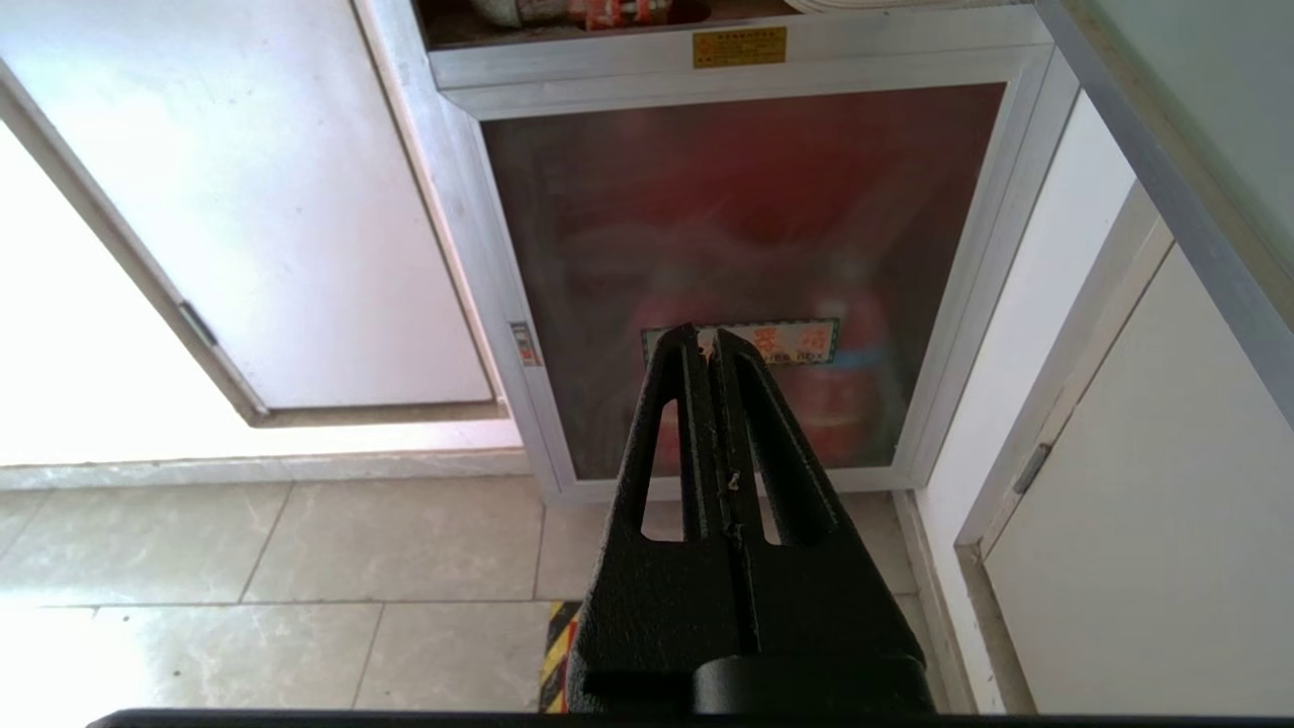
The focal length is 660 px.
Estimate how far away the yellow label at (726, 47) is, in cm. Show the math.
Real size ≈ 9.2 cm
Edge pixels: (693, 50), (785, 44)
Size in pixels = √((785 − 693)² + (50 − 44)²) = 92 px
Depth = focal length × real size / size in pixels = 660 × 9.2 / 92 = 66.0 cm
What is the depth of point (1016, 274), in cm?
82.8
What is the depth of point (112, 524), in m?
1.453
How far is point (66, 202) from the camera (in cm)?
100.5
